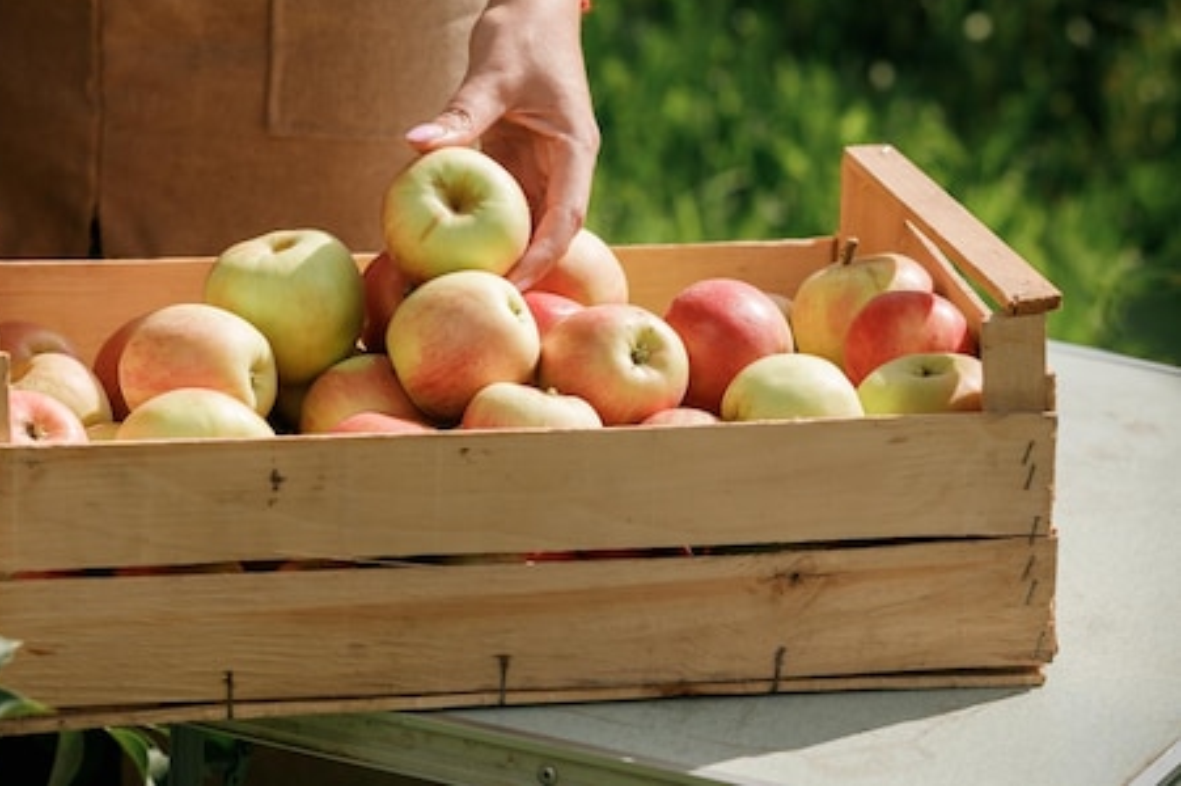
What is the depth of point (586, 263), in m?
2.23
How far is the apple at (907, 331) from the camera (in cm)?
212.5
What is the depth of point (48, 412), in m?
2.06
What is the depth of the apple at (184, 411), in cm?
205.5
